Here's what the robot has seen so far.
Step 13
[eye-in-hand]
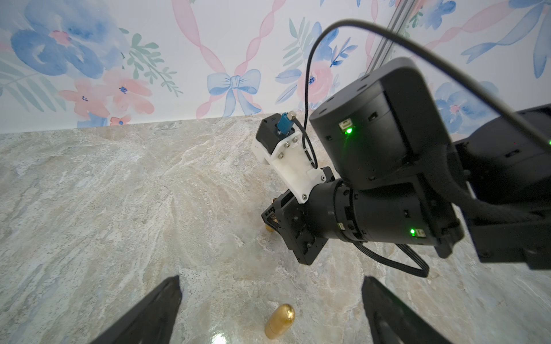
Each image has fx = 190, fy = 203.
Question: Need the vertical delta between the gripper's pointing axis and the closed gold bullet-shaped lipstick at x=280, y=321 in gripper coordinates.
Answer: 108 millimetres down

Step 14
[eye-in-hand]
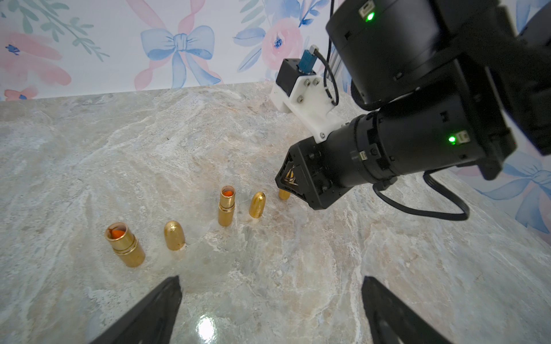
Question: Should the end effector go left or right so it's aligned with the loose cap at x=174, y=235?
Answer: left

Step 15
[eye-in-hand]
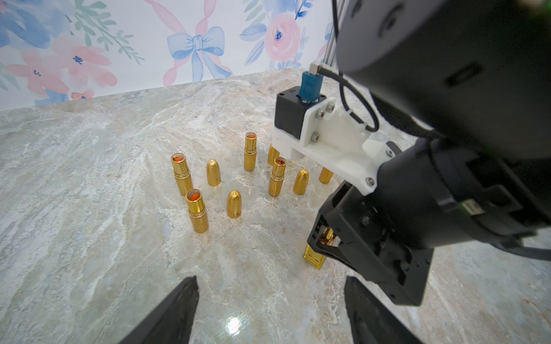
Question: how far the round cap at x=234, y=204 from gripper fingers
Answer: 155 millimetres

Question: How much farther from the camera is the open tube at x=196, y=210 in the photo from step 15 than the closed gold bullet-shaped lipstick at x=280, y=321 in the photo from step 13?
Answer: 28 millimetres

